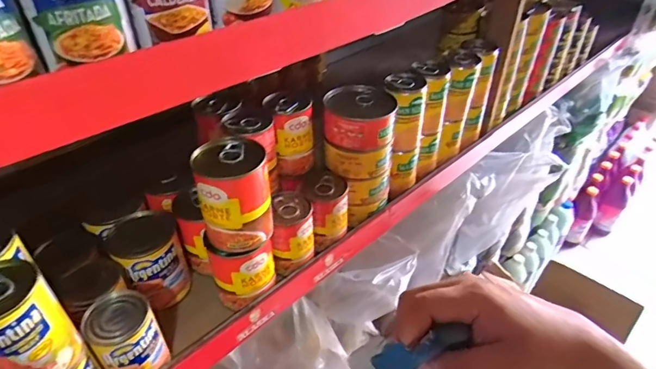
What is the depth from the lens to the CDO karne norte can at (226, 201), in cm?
40.8
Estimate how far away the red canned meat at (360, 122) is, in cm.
50.4
